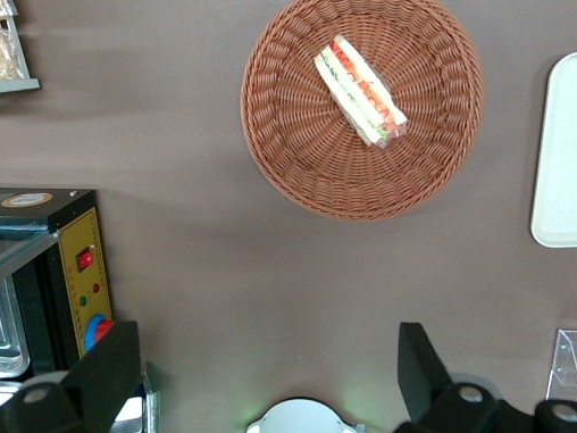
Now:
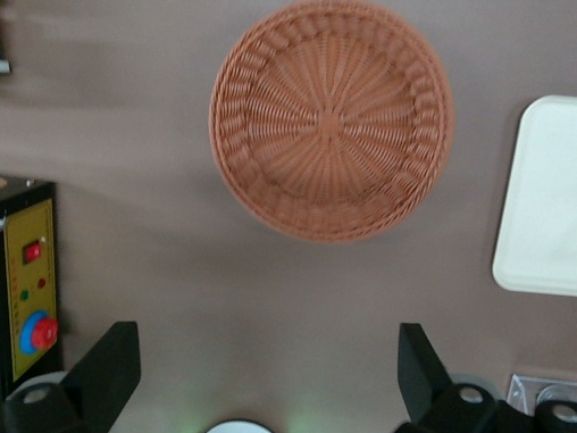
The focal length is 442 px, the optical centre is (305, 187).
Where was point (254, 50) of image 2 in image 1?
[279, 39]
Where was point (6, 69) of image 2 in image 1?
[36, 86]
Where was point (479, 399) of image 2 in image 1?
on the gripper
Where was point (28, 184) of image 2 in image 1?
[73, 195]
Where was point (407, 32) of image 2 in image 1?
[430, 4]
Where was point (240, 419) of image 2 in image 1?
[297, 397]
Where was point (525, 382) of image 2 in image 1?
[571, 335]
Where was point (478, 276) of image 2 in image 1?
[517, 236]
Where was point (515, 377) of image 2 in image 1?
[560, 332]
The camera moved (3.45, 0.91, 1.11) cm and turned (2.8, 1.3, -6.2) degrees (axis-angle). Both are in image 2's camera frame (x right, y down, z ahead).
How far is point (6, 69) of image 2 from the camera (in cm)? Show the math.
In image 1: (36, 86)
Lens distortion: small
With the camera's turn undone = (36, 86) rotated by (-2.8, -1.3, 6.2) degrees = (37, 78)
Disparity in x = 37 - 6 = 31 px
Pixels from centre = 37 - 305 = -268 px
Depth = (focal length × move right - pixels from centre × move ahead) / disparity = (442 × 3.45 - (-268) × 1.11) / 31 = (1524.9 - (-297.48)) / 31 = 1822.38 / 31 = 58.8 cm
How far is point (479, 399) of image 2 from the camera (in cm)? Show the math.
In image 1: it moves with the camera, so can't triangulate
Depth ≈ 10.1 cm
